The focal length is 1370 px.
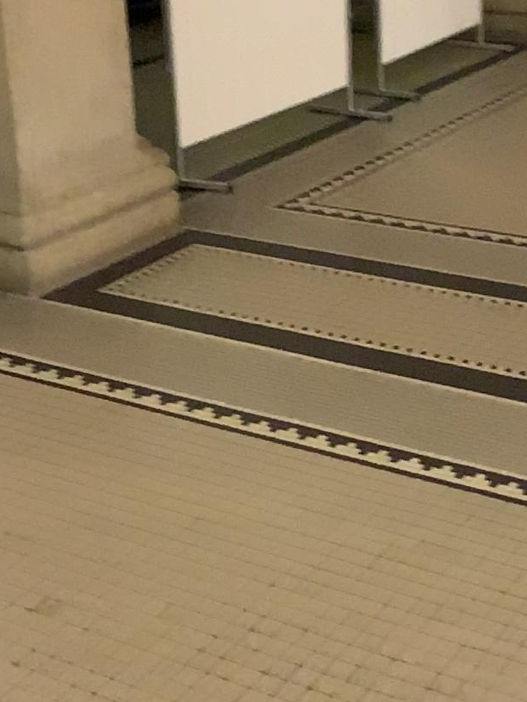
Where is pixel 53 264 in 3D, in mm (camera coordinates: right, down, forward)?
(-632, -264, 4203)

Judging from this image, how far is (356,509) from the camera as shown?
113 inches

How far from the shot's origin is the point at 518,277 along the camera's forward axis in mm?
4030

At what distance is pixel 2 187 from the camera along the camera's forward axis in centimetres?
413

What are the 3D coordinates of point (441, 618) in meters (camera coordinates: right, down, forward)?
(0.32, 0.48, 2.49)

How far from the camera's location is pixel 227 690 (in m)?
2.35

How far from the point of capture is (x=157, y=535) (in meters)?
2.83

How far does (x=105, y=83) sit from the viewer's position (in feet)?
14.2

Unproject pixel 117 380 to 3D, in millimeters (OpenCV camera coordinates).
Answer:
(-365, 72, 3533)

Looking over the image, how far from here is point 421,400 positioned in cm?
333

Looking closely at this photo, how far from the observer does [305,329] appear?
3.80 metres

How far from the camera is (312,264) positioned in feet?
14.0
